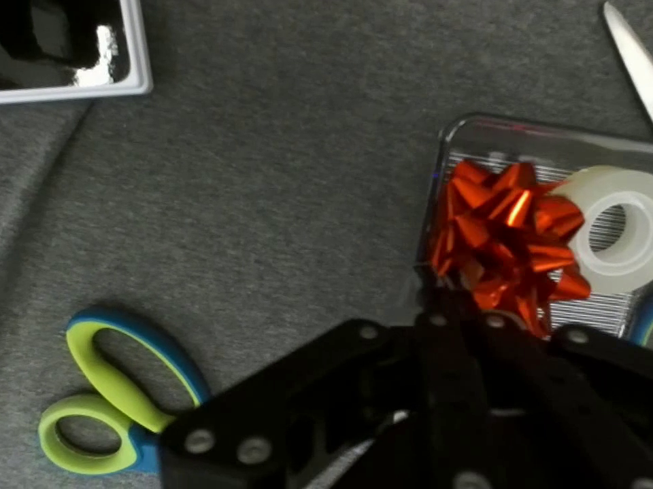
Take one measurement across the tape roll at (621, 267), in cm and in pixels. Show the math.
Actual span ~ 5.5 cm
Edges: (605, 166), (644, 284)
Apparent span = sqrt((644 - 605)**2 + (284 - 166)**2) = 124 px
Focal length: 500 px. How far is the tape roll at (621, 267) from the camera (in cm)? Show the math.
Distance from the camera = focal length * actual span / apparent span = 500 * 5.5 / 124 = 22.2 cm
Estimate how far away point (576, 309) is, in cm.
23.7
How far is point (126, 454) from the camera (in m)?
0.24
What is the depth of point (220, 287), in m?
0.23
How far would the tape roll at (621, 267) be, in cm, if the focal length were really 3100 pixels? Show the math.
Distance from the camera = focal length * actual span / apparent span = 3100 * 5.5 / 124 = 137.5 cm
